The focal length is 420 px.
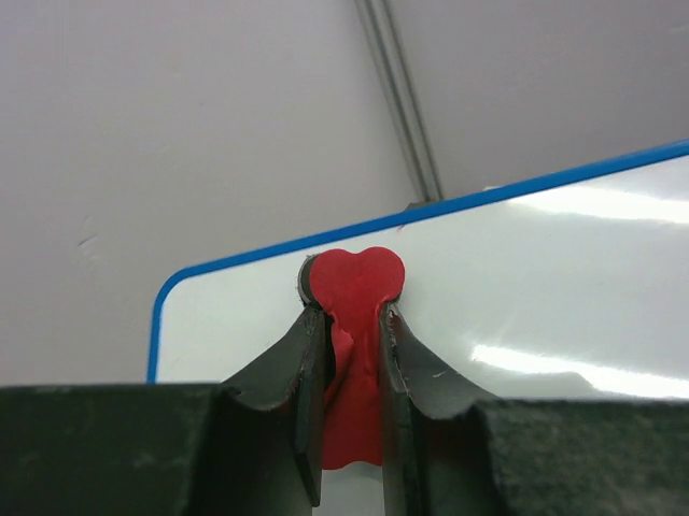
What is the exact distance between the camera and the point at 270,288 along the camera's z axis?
6.80 inches

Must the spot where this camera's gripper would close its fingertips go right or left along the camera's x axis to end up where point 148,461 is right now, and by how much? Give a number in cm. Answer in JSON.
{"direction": "left", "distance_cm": 1.7}

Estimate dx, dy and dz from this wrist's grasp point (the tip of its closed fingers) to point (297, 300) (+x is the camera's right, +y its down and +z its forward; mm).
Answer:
(-22, -2, 19)

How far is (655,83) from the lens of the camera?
1.364 feet

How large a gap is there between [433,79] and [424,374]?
0.528 m

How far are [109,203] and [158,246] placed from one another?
0.157 feet

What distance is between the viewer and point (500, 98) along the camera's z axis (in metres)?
0.508

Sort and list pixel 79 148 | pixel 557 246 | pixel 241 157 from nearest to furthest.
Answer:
pixel 557 246 → pixel 79 148 → pixel 241 157

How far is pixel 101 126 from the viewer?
0.298 metres

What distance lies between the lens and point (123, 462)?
0.031 m

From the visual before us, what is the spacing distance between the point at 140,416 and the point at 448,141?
1.934 ft

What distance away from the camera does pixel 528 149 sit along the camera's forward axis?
52.3cm

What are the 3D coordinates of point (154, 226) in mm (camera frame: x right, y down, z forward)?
(-153, -25, 328)

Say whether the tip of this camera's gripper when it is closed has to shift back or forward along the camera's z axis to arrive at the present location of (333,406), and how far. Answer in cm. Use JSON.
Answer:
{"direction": "back", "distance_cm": 2.6}

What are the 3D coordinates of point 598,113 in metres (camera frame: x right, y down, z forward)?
(0.273, -0.160, 0.458)

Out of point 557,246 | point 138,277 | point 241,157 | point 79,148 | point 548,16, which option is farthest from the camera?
point 548,16

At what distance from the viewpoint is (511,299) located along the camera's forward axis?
14.6cm

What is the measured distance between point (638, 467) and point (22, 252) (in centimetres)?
32.6

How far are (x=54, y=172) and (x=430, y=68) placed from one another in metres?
0.437

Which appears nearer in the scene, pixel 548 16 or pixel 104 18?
pixel 104 18

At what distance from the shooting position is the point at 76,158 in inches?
11.24

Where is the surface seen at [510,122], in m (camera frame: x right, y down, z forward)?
(0.198, -0.169, 0.515)

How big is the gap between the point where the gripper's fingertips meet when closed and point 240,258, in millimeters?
60

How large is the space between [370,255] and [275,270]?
0.056m

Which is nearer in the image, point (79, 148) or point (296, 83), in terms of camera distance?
point (79, 148)

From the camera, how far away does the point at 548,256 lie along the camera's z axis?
144 mm

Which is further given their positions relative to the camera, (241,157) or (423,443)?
(241,157)
